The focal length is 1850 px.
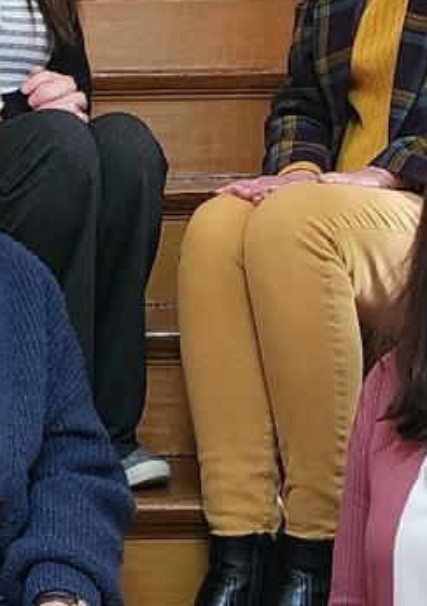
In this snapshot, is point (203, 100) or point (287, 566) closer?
point (287, 566)

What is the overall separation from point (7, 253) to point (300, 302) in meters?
0.33

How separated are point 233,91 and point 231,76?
38mm

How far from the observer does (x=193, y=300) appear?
212cm

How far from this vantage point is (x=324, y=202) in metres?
2.05

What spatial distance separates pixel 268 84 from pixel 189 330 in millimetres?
810

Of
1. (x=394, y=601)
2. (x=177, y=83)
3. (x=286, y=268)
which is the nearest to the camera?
(x=394, y=601)

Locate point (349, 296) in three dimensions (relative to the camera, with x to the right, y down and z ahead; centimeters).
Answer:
(15, -1, 204)

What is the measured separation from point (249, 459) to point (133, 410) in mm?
230

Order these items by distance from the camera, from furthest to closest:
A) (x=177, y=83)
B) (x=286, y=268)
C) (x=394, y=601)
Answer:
(x=177, y=83)
(x=286, y=268)
(x=394, y=601)

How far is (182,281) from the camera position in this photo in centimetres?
214

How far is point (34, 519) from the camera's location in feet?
6.02

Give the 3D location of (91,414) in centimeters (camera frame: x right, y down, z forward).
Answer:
(-13, 11, 192)

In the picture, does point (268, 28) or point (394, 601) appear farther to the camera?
point (268, 28)

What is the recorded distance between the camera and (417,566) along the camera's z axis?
1.56 metres

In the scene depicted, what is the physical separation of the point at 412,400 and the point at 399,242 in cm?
47

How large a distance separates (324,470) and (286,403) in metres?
0.08

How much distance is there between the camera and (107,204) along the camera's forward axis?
2260 mm

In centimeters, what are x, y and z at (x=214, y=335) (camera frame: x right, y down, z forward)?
(0, 4, 210)

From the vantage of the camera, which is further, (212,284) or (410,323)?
(212,284)

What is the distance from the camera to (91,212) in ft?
7.23

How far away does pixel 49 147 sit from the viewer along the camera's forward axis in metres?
2.20

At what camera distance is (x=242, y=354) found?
6.88ft
